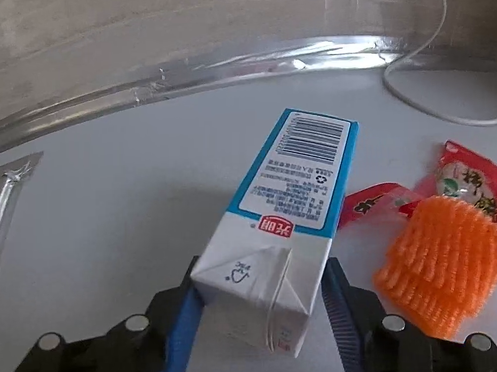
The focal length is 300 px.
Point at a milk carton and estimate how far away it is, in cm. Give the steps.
Position in the image: (279, 229)
Edges: (225, 211), (331, 241)
Apparent size = √((331 - 225)² + (241 - 211)²) = 110 px
Physical size ≈ 3.7 cm
Distance = focal length · physical size / apparent size = 300 · 3.7 / 110 = 10.1 cm
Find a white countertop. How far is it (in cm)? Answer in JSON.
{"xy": [121, 219], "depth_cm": 19.9}
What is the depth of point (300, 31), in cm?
31.5
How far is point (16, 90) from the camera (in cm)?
25.1
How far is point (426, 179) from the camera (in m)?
0.213
